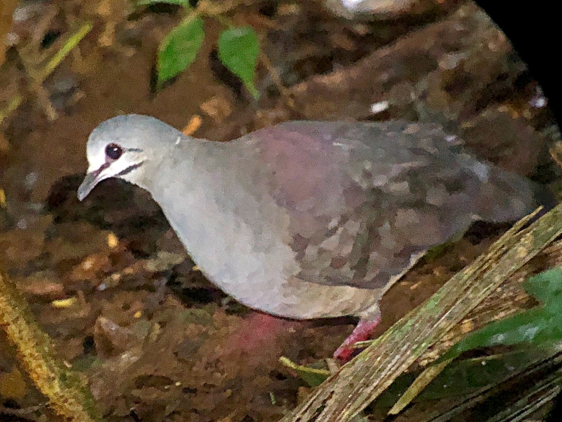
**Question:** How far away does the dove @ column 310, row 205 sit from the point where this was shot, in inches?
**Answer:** 16.9 inches

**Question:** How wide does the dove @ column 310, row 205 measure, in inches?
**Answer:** 4.0 inches

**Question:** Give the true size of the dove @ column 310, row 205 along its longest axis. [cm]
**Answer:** 23.5 centimetres

